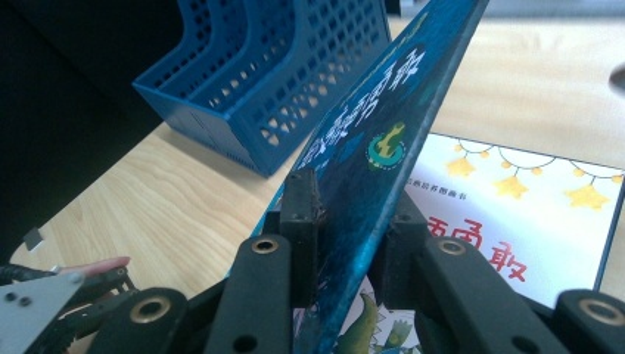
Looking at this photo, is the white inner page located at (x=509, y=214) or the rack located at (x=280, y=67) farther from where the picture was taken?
The rack
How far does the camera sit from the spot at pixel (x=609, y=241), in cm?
19.9 centimetres
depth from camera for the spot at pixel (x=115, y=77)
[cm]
105.7 centimetres
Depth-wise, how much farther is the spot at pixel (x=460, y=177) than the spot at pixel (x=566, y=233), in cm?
5.5 centimetres
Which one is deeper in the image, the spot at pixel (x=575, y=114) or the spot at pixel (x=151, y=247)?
The spot at pixel (x=151, y=247)
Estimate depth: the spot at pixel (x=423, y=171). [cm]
28.3 centimetres
